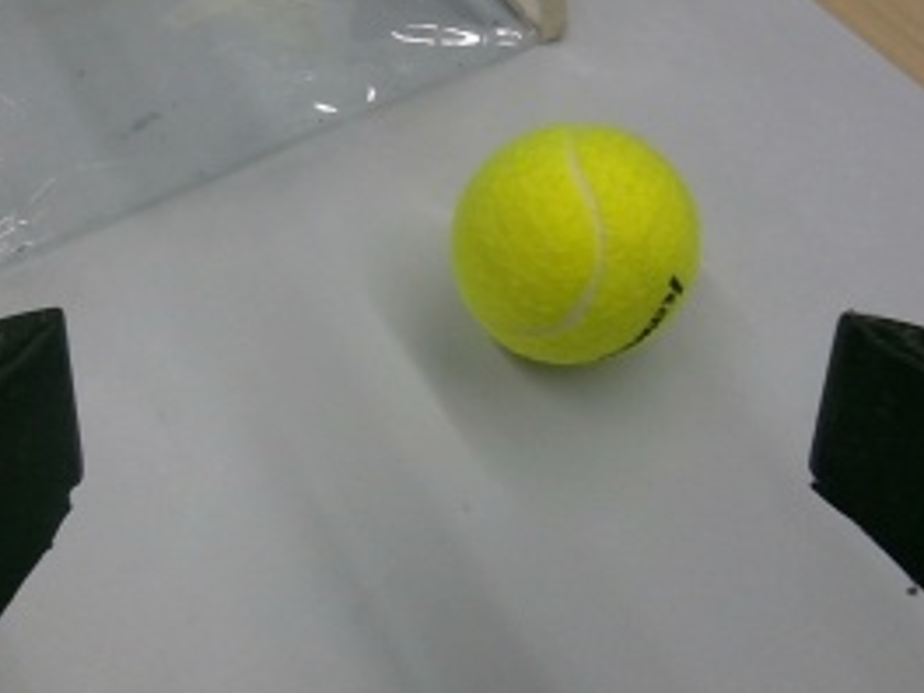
Not the length, the width: how wide is the yellow tennis ball at (575,215)?
Answer: 6.2 cm
Where along the depth axis is the yellow tennis ball at (575,215), counting from the camera?
Answer: 18.3 cm
